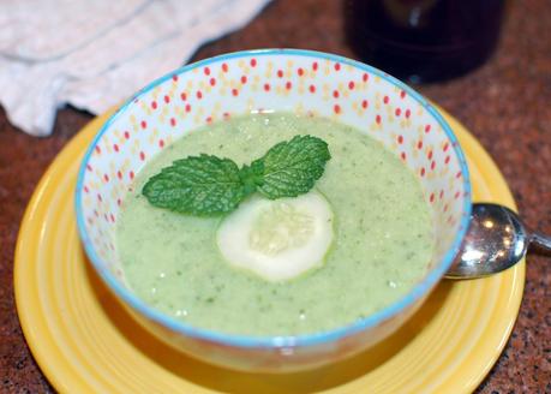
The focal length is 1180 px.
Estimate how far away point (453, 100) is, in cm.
55.2
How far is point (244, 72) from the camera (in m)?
0.466
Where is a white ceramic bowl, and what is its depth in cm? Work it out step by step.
Pixel: (249, 96)
Endpoints: (79, 193), (465, 168)
Size in the image = √((465 - 79)² + (193 - 168)²) = 387 px
Actual size ≈ 14.6 cm
Depth = focal length · actual size / size in the image = 1180 · 14.6 / 387 = 44.5 cm
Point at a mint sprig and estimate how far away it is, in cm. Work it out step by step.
Pixel: (235, 181)
Endpoints: (147, 196), (329, 157)
Size in the image = √((329 - 147)² + (196 - 157)²) = 186 px
Actual size ≈ 6.9 cm
Depth = focal length · actual size / size in the image = 1180 · 6.9 / 186 = 43.8 cm
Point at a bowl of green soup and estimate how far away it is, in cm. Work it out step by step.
Pixel: (274, 208)
Endpoints: (79, 215), (468, 197)
Size in the image = √((468 - 79)² + (215 - 197)²) = 389 px
Actual size ≈ 14.3 cm
Depth = focal length · actual size / size in the image = 1180 · 14.3 / 389 = 43.4 cm
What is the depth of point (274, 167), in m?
0.444
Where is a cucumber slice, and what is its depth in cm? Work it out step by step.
Pixel: (277, 236)
Endpoints: (219, 245), (331, 226)
Size in the image = √((331 - 219)² + (245 - 226)²) = 114 px
Actual size ≈ 4.1 cm
Depth = focal length · actual size / size in the image = 1180 · 4.1 / 114 = 42.4 cm
